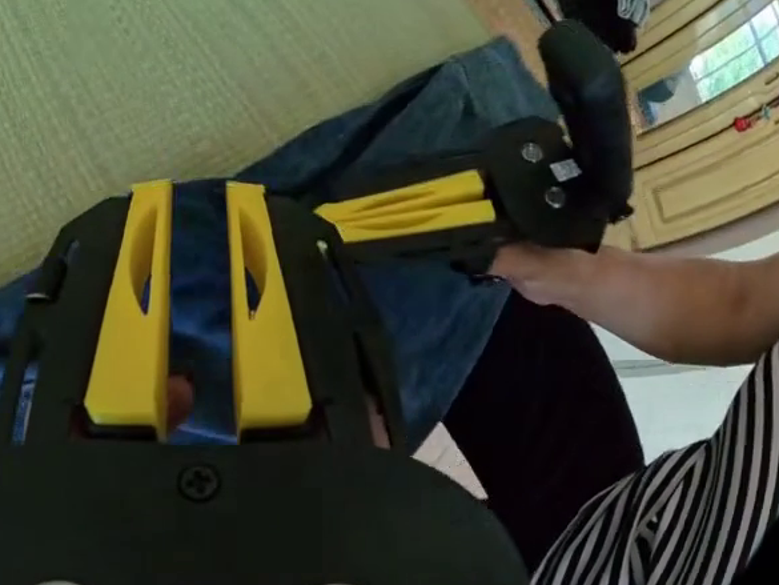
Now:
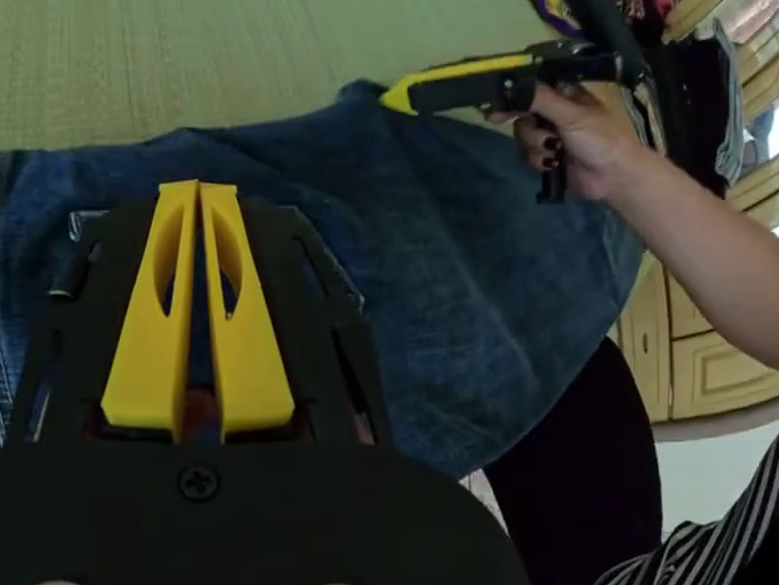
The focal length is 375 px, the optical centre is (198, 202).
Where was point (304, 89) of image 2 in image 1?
[41, 153]
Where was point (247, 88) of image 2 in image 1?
out of view
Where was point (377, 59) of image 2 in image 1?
[137, 58]
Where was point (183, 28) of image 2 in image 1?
out of view
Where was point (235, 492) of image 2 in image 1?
on the gripper
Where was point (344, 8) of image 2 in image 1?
[86, 6]
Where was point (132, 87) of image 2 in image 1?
out of view
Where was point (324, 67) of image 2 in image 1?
[63, 107]
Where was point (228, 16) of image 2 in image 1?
out of view
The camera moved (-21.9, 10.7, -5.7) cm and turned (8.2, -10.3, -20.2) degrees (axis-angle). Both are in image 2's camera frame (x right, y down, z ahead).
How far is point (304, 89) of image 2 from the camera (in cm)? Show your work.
Same point in image 1: (41, 153)
Lens distortion: too large to triangulate
Depth by eye ≈ 46.8 cm
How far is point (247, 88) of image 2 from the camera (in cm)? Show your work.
Same point in image 1: out of view, so can't triangulate
Depth by eye ≈ 45.0 cm
